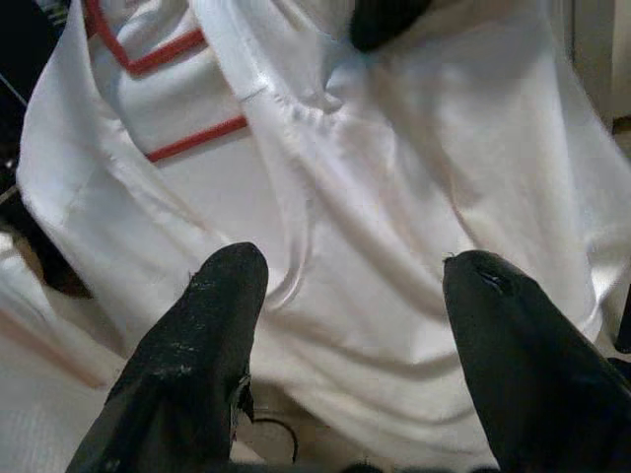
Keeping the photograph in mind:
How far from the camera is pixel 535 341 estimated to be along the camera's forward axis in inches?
2.60

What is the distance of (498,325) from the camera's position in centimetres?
7.4

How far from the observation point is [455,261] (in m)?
0.095

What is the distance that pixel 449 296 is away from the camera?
10.0 cm

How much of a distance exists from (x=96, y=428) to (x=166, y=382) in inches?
0.45

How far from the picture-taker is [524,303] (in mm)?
71

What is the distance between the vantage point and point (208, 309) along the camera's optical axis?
0.229ft

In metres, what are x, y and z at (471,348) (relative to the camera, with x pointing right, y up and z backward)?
(0.032, -0.024, -0.085)

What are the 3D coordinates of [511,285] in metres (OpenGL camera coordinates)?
(0.036, -0.009, -0.076)

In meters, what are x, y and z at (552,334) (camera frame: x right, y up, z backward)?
(0.038, -0.016, -0.065)

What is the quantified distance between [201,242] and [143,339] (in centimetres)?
24.1

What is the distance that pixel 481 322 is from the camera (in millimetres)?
80

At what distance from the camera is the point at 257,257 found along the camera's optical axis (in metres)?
0.096

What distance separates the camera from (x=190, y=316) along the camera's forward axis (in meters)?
0.068
